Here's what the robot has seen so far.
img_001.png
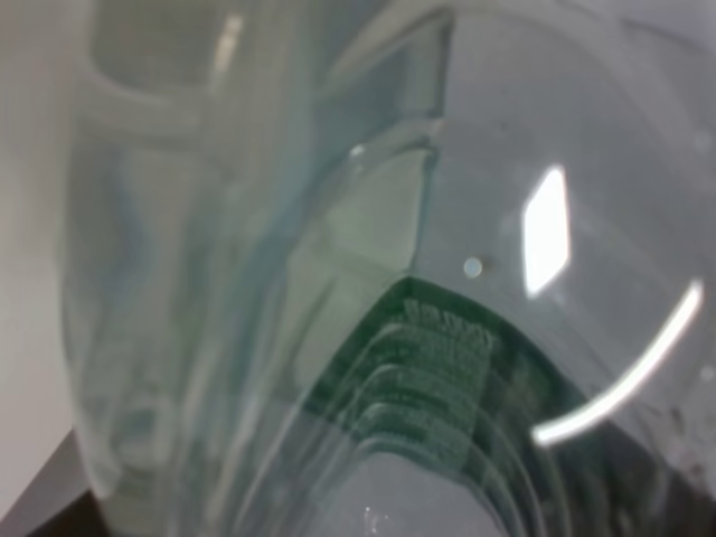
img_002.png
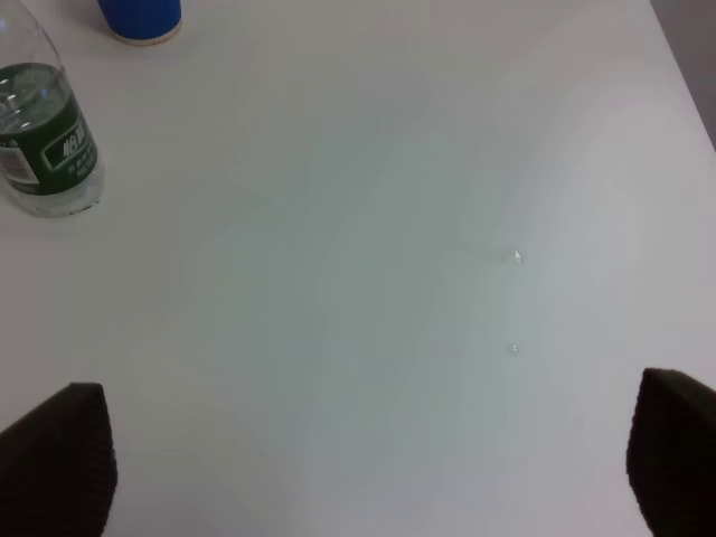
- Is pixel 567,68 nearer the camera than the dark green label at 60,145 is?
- No.
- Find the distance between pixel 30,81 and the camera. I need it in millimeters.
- Approximately 364 millimetres.
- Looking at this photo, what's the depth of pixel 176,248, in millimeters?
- Approximately 428 millimetres.
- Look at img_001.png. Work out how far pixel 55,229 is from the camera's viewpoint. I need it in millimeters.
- Approximately 276 millimetres.
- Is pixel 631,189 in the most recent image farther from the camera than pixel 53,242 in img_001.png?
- Yes.
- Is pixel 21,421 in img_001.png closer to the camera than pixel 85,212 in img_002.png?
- Yes.
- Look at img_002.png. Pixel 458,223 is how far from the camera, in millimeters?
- Approximately 447 millimetres.
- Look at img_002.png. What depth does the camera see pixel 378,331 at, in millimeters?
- Approximately 397 millimetres.
